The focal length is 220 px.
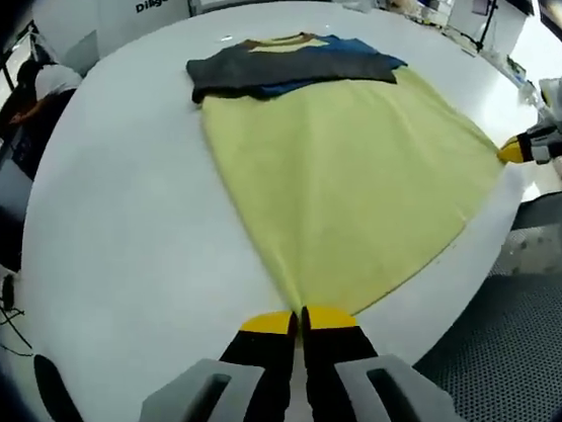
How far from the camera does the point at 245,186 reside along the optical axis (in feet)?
0.534

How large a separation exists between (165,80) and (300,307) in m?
0.360

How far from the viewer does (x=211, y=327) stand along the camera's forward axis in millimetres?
117

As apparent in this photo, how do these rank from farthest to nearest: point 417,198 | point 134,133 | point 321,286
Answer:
point 134,133
point 417,198
point 321,286

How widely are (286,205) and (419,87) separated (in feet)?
0.998

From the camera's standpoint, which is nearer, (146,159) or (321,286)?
(321,286)

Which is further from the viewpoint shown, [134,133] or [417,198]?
[134,133]

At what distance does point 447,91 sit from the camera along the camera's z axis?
0.855 ft

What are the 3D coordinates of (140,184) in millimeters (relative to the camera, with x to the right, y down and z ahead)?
(-131, -24, 168)

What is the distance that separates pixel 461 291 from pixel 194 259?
0.207 m

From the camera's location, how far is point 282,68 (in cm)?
24.1

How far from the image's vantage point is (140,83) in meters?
0.272

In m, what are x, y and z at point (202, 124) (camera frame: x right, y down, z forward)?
(-0.082, -0.088, 0.199)

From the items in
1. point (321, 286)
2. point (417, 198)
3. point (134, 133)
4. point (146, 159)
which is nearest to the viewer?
point (321, 286)

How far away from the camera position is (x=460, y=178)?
0.547 feet

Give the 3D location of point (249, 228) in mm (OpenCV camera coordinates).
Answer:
(-22, 12, 148)

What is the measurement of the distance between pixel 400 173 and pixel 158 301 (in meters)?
0.218

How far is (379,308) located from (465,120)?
1.034ft

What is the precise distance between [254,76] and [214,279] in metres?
0.233

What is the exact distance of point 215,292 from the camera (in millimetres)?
128

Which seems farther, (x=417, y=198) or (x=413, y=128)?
(x=413, y=128)

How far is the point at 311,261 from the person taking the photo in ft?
0.449

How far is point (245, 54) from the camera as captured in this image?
27.4 centimetres
